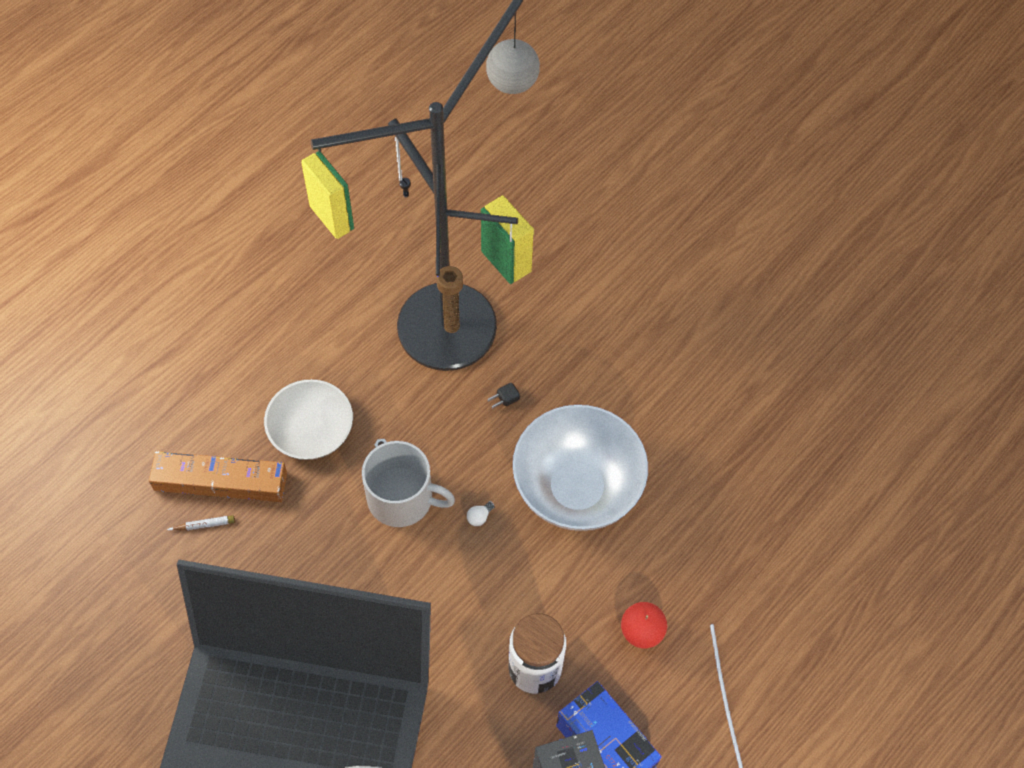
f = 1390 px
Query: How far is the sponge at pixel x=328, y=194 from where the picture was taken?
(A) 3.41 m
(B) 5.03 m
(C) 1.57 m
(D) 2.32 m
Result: C
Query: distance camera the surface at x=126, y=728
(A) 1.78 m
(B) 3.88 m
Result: A
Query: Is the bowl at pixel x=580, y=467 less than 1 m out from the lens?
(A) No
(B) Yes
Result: A
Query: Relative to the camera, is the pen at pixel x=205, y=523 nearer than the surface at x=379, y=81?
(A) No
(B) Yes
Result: B
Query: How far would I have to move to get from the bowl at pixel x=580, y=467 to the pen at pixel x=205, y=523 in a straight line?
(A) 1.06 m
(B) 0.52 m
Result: B
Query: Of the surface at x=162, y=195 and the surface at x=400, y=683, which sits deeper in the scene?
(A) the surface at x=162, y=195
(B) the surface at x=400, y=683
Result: A
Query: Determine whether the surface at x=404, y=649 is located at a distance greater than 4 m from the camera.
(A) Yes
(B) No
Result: B
